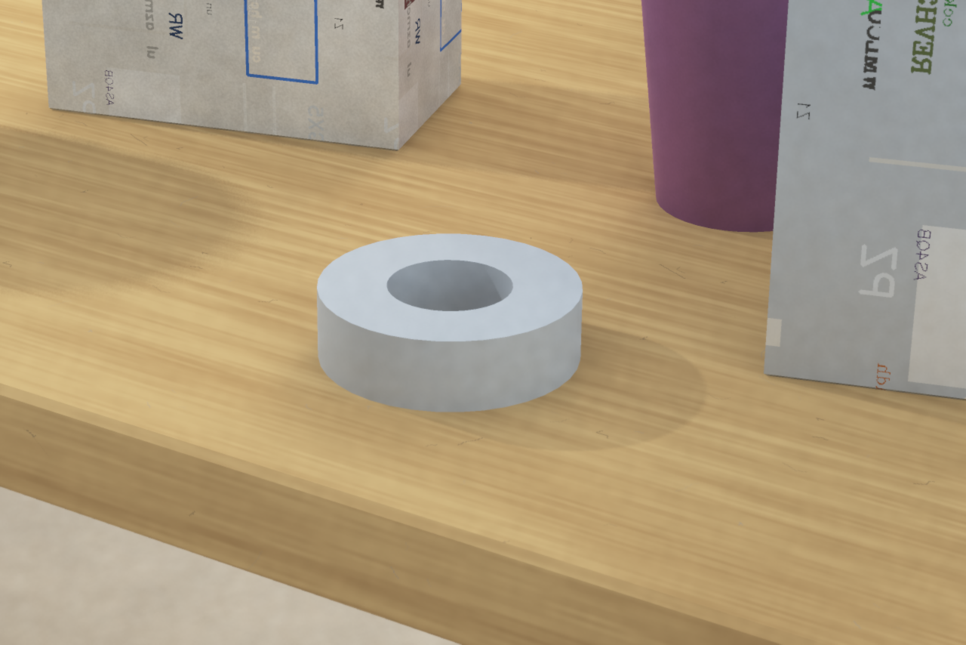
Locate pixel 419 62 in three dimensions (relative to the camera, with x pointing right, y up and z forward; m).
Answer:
(-0.020, 0.081, 0.769)

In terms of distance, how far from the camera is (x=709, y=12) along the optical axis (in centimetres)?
67.4

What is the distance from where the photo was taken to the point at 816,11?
0.58 meters

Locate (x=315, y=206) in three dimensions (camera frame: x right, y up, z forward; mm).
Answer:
(-49, 34, 719)

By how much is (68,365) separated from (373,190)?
0.463 feet

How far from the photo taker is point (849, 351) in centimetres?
61.1

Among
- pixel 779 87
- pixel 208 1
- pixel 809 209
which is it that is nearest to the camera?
pixel 809 209

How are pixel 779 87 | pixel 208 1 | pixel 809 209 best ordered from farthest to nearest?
pixel 208 1 → pixel 779 87 → pixel 809 209

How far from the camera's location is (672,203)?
28.08 inches

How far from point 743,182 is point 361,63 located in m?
0.13

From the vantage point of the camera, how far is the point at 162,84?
77.5 centimetres

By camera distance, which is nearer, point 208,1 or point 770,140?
point 770,140

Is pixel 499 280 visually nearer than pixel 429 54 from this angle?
Yes

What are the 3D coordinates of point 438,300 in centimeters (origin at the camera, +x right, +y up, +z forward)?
(-1.2, 0.6, 64.1)

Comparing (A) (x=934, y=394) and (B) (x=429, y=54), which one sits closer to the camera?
(A) (x=934, y=394)

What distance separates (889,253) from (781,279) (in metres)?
0.03

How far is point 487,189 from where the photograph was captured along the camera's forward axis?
73.3 cm

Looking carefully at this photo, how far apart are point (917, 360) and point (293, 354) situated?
0.515 feet

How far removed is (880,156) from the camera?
58.8 centimetres

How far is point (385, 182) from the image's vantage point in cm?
73.7

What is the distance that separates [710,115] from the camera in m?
0.69

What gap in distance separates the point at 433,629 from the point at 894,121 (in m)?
0.16

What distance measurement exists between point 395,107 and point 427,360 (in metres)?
0.18
